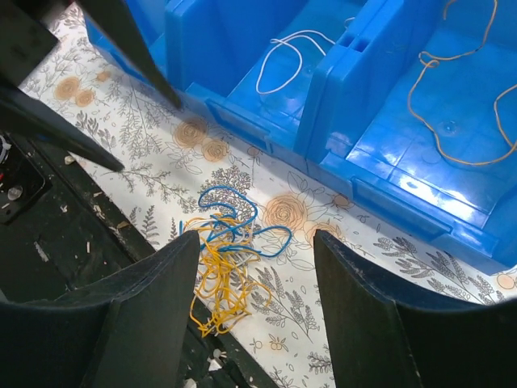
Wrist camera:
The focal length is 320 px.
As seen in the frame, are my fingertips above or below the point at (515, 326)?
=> above
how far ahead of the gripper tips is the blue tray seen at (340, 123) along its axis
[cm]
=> roughly 11.3 centimetres
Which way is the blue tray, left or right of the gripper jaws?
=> right
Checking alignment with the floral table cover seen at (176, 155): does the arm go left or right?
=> left
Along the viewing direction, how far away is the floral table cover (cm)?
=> roughly 34.7 centimetres
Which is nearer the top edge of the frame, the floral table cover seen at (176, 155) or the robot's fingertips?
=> the floral table cover seen at (176, 155)
